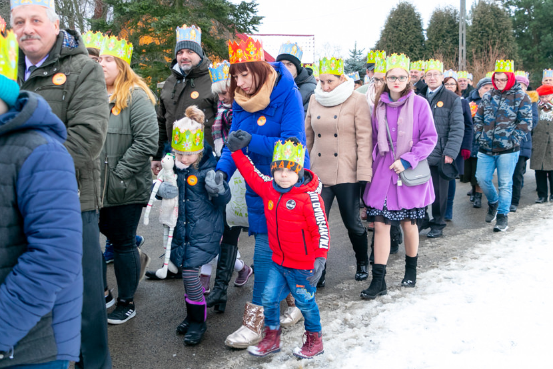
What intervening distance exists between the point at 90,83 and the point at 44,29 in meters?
0.37

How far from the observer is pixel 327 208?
504cm

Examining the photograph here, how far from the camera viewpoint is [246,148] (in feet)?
12.7

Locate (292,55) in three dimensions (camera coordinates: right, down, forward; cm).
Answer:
(19, -153, 571)

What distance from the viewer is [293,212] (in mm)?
3423

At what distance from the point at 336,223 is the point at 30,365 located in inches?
239

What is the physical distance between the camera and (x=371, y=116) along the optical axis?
5.07 metres

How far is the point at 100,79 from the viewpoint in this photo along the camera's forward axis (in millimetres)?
2923

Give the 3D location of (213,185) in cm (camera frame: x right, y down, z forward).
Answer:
(-48, 1, 368)

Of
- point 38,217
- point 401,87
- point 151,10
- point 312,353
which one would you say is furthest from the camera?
point 151,10

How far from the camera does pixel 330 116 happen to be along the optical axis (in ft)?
16.0

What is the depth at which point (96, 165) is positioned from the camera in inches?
119

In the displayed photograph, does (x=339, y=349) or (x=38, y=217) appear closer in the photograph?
(x=38, y=217)

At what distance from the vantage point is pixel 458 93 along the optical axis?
8.00 metres

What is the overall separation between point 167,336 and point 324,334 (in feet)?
4.25

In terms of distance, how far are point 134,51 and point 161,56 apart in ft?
2.54

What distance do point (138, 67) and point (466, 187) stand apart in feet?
30.3

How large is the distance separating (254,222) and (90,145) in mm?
1512

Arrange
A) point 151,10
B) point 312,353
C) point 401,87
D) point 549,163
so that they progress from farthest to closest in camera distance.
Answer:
point 151,10 → point 549,163 → point 401,87 → point 312,353

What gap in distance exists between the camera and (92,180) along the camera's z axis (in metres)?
2.96

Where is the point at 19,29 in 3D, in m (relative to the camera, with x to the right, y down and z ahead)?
(-1.43, -0.87, 2.66)

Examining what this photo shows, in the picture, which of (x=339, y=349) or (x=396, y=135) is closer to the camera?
(x=339, y=349)

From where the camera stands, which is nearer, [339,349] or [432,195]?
[339,349]
